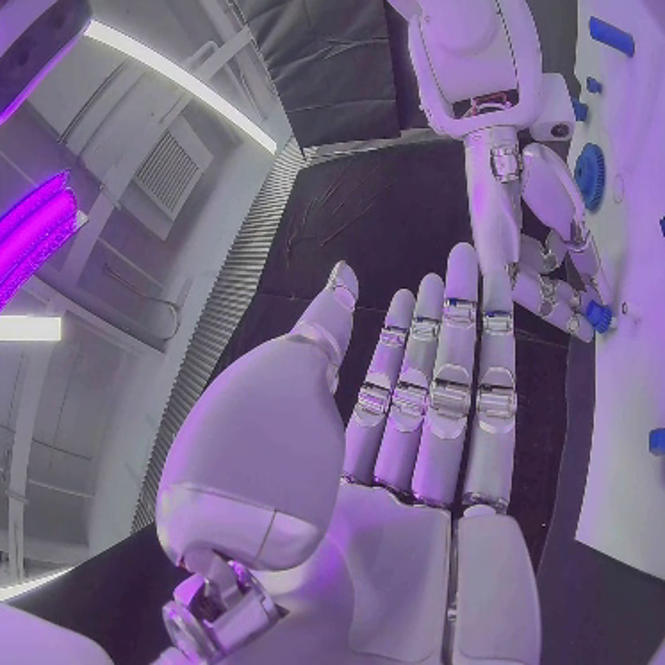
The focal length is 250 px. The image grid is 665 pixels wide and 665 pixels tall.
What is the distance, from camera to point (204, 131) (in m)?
1.712

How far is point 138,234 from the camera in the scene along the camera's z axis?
4.928 feet

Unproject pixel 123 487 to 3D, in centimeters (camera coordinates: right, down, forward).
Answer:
(-139.2, 82.5, 110.0)

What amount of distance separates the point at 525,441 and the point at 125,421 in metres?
2.273

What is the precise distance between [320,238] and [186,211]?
145.3 cm

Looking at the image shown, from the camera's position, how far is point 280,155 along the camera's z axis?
5.679 ft

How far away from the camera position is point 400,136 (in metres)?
1.094

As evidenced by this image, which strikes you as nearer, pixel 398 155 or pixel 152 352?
pixel 398 155

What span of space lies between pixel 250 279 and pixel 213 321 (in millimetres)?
337

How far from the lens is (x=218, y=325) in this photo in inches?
52.82

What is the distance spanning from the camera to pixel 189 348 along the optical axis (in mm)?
1427

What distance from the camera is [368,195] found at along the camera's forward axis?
1.080 metres

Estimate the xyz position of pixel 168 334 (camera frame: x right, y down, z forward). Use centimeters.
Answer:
(-128.8, 0.2, 162.5)

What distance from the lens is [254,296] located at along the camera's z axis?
1229 millimetres

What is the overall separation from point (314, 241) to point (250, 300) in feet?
1.436

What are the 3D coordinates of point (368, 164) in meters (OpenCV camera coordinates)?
(0.192, -0.709, 1.152)

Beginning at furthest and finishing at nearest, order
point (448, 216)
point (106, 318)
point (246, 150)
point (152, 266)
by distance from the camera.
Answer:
1. point (246, 150)
2. point (152, 266)
3. point (106, 318)
4. point (448, 216)

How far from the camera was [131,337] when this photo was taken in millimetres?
1453

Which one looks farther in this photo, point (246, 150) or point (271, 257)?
point (246, 150)

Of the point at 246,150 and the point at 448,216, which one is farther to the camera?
the point at 246,150

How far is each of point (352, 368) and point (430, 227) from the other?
1.787ft

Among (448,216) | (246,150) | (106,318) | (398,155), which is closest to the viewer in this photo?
(448,216)

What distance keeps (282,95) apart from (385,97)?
58.7 centimetres
